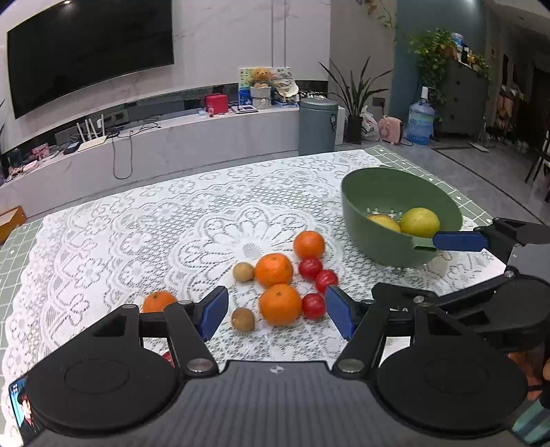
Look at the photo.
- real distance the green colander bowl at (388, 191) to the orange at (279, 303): 29.9 cm
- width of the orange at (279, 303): 4.3 cm
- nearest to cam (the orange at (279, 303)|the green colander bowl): the orange
